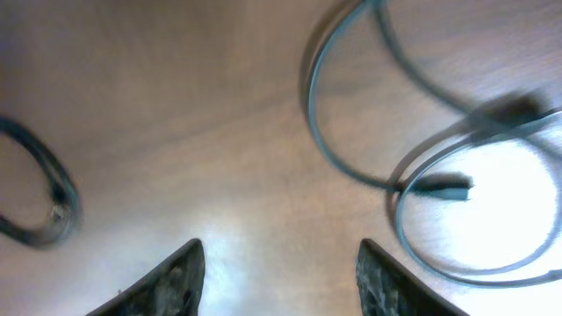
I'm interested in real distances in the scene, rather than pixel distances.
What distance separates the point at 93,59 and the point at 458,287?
372 mm

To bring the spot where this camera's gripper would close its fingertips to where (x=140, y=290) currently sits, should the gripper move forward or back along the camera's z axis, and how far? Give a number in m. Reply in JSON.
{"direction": "back", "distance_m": 0.031}

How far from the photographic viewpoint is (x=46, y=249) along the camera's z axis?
0.367 m

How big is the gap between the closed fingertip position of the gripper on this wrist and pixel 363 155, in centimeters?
14.5

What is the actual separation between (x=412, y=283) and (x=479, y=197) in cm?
18.5

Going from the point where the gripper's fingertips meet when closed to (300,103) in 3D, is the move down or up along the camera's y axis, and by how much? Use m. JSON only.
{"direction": "up", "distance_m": 0.075}

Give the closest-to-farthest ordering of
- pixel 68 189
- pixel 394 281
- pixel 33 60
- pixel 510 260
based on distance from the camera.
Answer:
pixel 394 281 → pixel 510 260 → pixel 33 60 → pixel 68 189

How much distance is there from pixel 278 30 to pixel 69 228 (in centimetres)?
33.6

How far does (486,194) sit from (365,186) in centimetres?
8.6

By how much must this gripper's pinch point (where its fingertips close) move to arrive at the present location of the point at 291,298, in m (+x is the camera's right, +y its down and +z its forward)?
(0.014, 0.111, 0.199)

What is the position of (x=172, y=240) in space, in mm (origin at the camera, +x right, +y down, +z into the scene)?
(-113, 90, 304)

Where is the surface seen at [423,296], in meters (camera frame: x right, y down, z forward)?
(0.031, 0.030, 0.061)

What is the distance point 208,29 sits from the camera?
211 mm

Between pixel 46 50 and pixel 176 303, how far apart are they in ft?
0.946

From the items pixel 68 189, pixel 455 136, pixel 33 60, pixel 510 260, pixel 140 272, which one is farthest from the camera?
pixel 140 272

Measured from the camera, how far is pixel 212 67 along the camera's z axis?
0.727 ft

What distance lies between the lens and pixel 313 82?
0.682 feet

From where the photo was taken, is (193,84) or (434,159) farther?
(193,84)

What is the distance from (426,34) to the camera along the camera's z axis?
0.590 feet

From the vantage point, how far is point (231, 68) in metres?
0.218

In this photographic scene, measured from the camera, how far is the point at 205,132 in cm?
24.4

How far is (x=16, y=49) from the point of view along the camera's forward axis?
26.0cm

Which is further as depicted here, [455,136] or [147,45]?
[147,45]

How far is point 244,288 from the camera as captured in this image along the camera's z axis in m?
0.305

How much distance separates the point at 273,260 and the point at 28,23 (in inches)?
12.09

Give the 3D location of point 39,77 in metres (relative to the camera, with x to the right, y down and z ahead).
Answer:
(-0.224, -0.075, 0.265)

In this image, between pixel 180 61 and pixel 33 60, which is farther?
pixel 33 60
